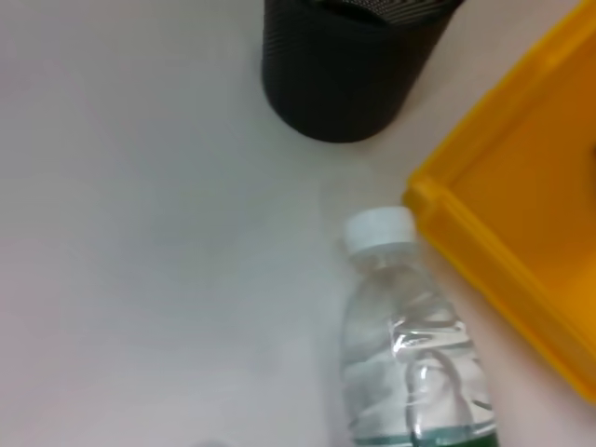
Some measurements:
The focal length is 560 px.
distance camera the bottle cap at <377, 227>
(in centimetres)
That's 24.2 centimetres.
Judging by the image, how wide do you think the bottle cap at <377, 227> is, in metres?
My estimate is 0.016 metres.
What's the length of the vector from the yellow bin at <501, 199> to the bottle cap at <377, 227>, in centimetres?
~9.0 centimetres
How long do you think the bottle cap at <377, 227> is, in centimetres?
I'd say 3.1 centimetres.
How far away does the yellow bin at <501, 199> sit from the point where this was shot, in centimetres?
Close to 29.5 centimetres.
